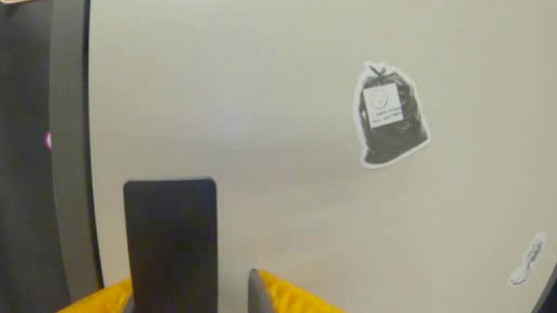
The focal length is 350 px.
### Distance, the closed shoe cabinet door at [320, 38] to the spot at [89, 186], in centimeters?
12.5 cm

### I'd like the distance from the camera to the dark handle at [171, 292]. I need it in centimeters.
11.2 cm

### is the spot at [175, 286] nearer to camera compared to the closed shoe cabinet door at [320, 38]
yes

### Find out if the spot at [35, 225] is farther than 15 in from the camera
yes

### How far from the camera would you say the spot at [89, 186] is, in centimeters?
13.5 cm

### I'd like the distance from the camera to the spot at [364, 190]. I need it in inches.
6.3 in

